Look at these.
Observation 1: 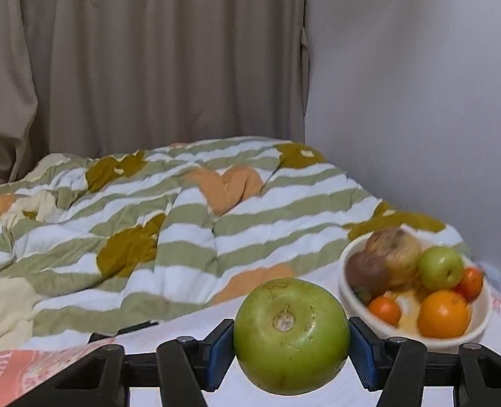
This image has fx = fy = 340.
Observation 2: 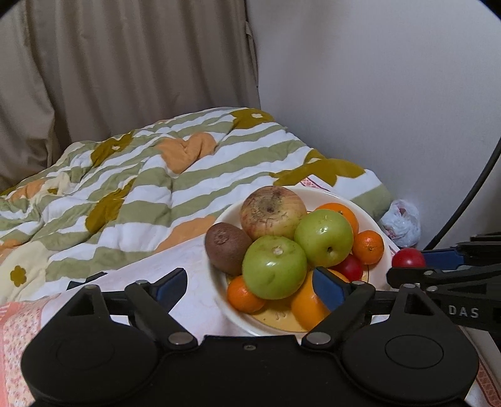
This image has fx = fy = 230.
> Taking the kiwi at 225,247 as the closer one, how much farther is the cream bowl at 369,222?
Roughly 46 millimetres.
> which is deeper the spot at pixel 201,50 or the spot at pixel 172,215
The spot at pixel 201,50.
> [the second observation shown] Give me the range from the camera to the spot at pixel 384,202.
Roughly 479 millimetres.
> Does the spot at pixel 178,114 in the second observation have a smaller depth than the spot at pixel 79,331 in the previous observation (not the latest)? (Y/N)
N.
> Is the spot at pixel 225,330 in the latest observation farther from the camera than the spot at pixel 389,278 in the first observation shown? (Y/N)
N.
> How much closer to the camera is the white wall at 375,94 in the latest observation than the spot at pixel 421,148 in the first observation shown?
353 millimetres.
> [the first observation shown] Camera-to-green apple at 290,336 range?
Roughly 118 millimetres.
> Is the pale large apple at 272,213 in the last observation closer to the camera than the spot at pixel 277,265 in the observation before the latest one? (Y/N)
Y.
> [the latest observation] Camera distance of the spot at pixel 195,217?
Roughly 559 millimetres.
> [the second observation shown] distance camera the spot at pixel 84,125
Roughly 952 millimetres.
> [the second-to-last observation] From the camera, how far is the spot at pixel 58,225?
Roughly 777 millimetres.
